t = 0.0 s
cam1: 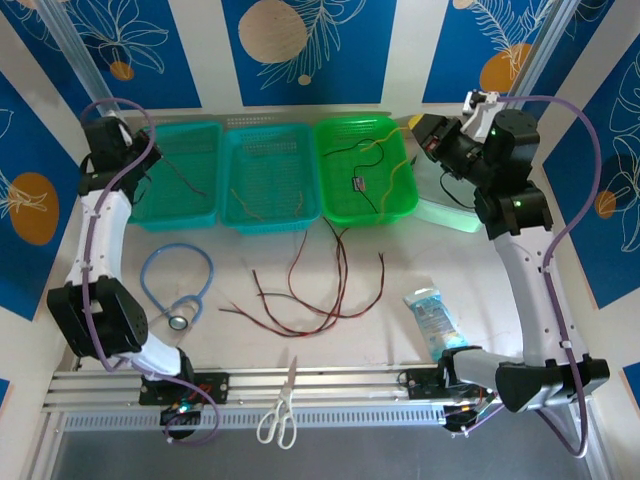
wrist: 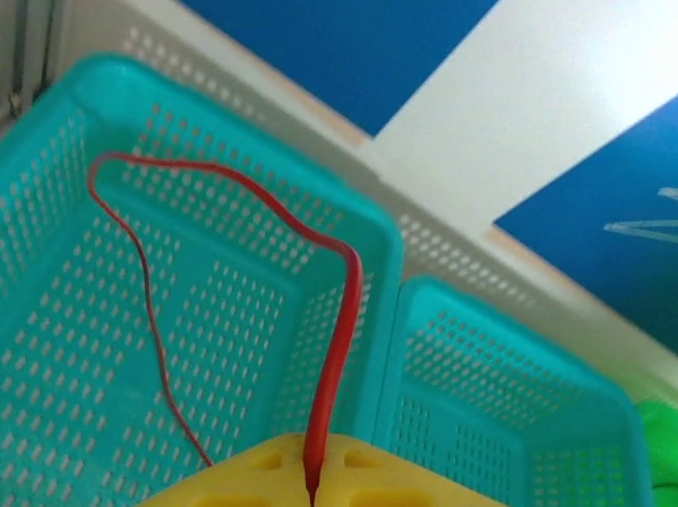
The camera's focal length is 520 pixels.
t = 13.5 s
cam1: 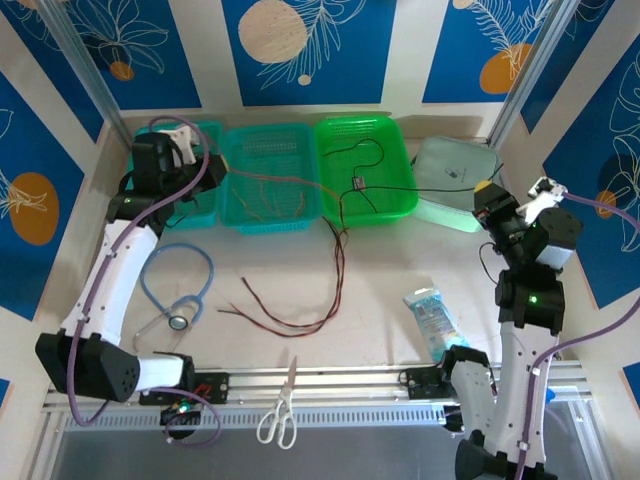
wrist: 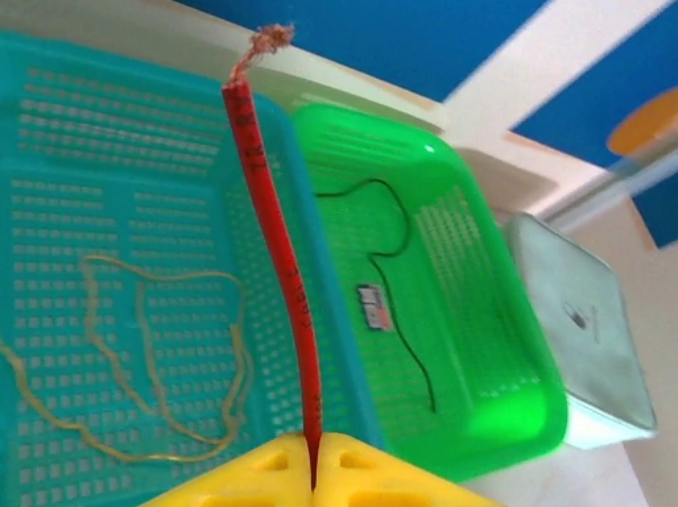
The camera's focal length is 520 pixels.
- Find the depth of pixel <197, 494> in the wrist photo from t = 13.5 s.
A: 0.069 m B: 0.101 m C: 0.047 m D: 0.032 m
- A
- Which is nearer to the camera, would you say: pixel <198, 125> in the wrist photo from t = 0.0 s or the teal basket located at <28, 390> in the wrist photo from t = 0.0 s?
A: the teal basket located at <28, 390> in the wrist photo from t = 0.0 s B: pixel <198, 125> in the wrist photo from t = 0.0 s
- A
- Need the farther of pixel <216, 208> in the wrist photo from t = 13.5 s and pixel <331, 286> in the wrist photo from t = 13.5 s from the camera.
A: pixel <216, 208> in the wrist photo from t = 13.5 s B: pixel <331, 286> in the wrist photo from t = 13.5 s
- A
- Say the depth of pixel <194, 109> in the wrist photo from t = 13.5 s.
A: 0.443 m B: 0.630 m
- A
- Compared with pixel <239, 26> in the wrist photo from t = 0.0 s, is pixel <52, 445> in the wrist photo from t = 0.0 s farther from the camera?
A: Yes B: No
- B
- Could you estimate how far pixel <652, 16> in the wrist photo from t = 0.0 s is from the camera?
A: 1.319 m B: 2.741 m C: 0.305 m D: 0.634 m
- C
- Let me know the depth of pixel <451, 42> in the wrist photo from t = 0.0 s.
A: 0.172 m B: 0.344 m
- B
